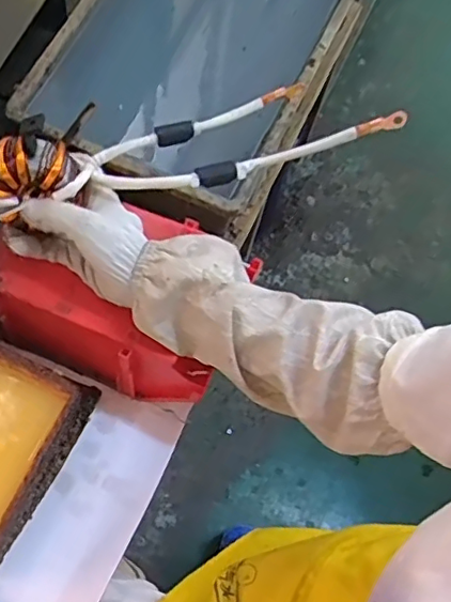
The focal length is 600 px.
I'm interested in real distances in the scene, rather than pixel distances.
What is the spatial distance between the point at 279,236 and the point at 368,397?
4.103 feet

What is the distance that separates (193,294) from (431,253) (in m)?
1.377

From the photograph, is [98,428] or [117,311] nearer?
[117,311]

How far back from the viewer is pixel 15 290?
52.8cm

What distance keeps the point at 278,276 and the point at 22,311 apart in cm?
111.8

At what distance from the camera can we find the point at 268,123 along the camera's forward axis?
28.06 inches

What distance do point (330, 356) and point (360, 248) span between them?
127.8 centimetres

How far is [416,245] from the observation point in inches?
68.48

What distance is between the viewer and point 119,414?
601 mm

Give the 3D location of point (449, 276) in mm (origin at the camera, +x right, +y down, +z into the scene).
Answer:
(563, -47, 1689)

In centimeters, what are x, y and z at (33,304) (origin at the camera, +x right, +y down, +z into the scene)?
(-17.5, 0.4, 52.8)

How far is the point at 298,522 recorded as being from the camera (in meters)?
1.330

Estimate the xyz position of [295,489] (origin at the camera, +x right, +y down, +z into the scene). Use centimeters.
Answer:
(15.6, 43.7, 136.8)

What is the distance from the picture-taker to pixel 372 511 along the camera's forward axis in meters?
1.357

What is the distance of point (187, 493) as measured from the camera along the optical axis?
4.300 ft

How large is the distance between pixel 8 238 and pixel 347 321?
0.293 m

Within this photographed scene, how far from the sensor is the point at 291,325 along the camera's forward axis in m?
0.473

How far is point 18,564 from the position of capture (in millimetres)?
516

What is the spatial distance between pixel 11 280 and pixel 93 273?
0.278 ft

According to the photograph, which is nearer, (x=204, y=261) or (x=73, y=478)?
(x=204, y=261)

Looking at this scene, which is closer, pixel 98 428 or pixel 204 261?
pixel 204 261
